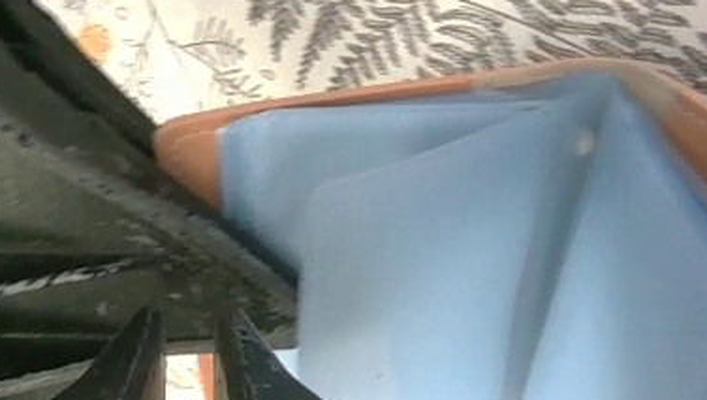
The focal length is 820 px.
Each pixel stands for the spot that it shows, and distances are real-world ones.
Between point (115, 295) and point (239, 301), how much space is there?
24 mm

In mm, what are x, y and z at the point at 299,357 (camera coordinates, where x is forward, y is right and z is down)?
(168, -12, 33)

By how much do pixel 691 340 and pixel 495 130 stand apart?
46mm

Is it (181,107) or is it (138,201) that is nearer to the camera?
(138,201)

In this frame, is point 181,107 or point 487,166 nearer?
point 487,166

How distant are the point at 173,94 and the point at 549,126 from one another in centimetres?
15.9

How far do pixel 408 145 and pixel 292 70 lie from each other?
4.24 inches

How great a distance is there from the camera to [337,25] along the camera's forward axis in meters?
0.24

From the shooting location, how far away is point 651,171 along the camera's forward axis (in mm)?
141

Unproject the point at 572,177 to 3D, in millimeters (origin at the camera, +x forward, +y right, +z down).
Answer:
(155, 38, -4)

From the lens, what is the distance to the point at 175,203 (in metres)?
0.14

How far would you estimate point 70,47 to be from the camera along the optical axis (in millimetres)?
147

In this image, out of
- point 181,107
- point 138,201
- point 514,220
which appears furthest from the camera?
point 181,107

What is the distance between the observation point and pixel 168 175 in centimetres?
14.6

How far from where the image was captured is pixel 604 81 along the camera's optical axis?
0.15 metres

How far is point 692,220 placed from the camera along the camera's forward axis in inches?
5.31

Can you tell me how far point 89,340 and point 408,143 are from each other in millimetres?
72

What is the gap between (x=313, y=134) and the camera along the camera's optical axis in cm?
14.8

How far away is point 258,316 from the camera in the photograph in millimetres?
161

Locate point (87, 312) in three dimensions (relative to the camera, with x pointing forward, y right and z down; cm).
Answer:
(15.2, -5.2, 2.2)

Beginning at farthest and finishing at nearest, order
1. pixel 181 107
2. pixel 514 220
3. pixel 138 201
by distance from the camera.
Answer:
pixel 181 107, pixel 514 220, pixel 138 201

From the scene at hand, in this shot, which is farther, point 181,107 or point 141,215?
point 181,107

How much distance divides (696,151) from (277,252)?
73 mm
